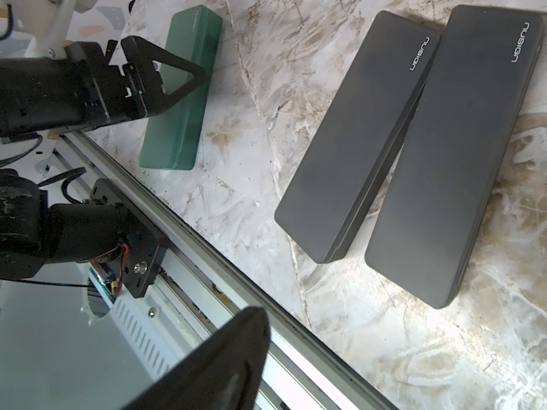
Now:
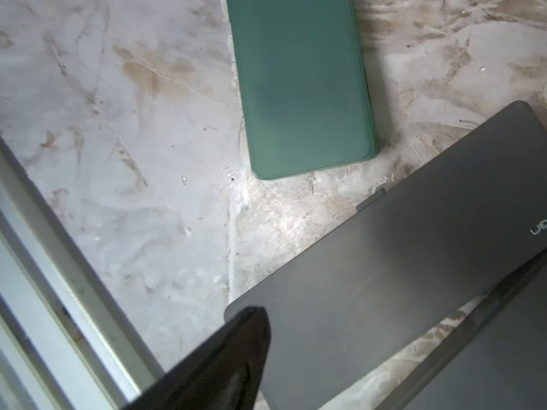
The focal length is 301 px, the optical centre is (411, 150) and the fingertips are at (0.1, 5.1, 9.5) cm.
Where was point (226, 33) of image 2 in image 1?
[249, 93]
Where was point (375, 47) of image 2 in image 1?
[316, 49]
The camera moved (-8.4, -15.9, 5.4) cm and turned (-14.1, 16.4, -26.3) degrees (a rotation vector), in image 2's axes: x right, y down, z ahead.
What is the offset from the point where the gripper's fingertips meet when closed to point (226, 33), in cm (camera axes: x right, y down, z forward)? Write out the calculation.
In image 1: (249, 93)
Lens distortion: small
Corrected for the turn = (249, 93) rotated by (14.1, -16.4, 26.3) degrees = (167, -130)
Disparity in y = -130 - 33 = -163 px
Pixels from centre = -130 - 150 = -280 px
Depth = (focal length * move down - pixels from centre * move ahead) / disparity = (301 * (-15.9) - (-280) * 5.4) / (-163) = (-4785.9 - (-1512)) / (-163) = -3273.9 / (-163) = 20.1 cm
Right of the camera ~ -12.4 cm
Down from the camera ~ -7.3 cm
From the fingertips = (right, down, depth) - fingertips = (-12.4, -7.3, 20.1) - (0.1, 5.1, 9.5) = (-12.5, -12.4, 10.6) cm
Between the fingers? no
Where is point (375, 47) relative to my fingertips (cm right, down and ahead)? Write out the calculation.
In image 1: (316, 49)
Lens distortion: small
Corrected for the turn = (316, 49) rotated by (14.1, -16.4, 26.3) degrees = (283, -128)
Disparity in y = -128 - 47 = -175 px
Pixels from centre = -128 - 150 = -278 px
Depth = (focal length * move down - pixels from centre * move ahead) / disparity = (301 * (-15.9) - (-278) * 5.4) / (-175) = (-4785.9 - (-1501.2)) / (-175) = -3284.7 / (-175) = 18.8 cm
Right of the camera ~ -2.2 cm
Down from the camera ~ -6.0 cm
From the fingertips = (right, down, depth) - fingertips = (-2.2, -6.0, 18.8) - (0.1, 5.1, 9.5) = (-2.3, -11.1, 9.3) cm
Between the fingers? no
